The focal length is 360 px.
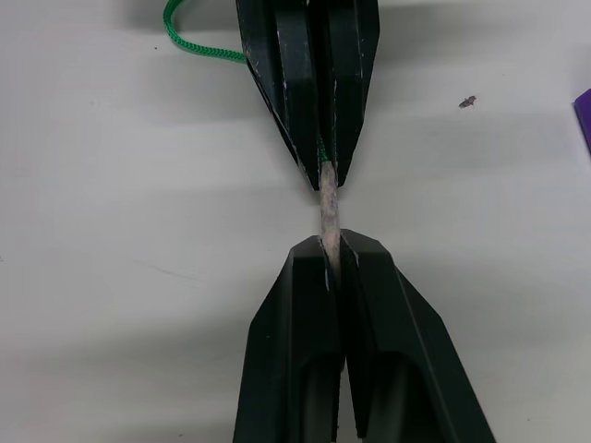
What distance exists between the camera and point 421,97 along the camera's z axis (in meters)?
0.12

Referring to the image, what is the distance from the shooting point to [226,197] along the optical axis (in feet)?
0.36

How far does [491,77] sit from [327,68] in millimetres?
78

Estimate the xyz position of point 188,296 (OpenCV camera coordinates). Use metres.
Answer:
(-0.030, 0.022, 0.102)

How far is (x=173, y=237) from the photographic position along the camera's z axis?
4.21 inches

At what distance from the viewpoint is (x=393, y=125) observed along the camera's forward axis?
0.394 ft

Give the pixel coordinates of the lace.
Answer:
[327, 209]

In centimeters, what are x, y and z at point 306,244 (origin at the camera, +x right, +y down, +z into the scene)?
(0.3, 0.6, 8.9)

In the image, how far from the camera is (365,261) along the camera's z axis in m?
0.07

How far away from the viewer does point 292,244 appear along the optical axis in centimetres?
10.6

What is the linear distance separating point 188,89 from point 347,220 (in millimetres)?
69

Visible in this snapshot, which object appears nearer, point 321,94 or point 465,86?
point 321,94

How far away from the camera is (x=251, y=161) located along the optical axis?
11.4 centimetres

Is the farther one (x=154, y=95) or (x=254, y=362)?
(x=154, y=95)

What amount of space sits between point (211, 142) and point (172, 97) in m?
0.02

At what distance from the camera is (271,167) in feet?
0.37

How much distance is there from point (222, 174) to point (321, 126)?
35 millimetres
